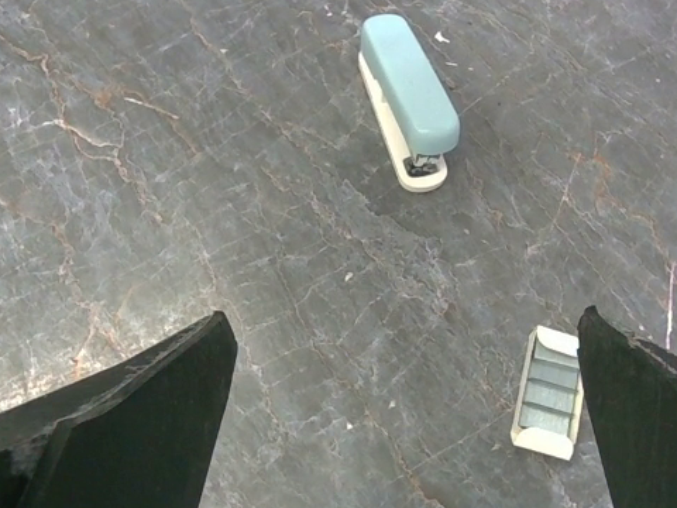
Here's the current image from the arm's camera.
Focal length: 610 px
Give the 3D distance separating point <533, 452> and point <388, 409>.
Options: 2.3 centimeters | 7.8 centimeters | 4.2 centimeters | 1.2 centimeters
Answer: 7.8 centimeters
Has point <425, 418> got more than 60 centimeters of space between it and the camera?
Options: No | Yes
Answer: No
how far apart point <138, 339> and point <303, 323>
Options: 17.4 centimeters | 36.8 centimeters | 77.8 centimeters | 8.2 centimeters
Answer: 8.2 centimeters
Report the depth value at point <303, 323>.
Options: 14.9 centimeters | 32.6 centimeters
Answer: 32.6 centimeters
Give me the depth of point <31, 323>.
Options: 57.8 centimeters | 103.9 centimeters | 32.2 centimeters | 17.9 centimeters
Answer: 32.2 centimeters
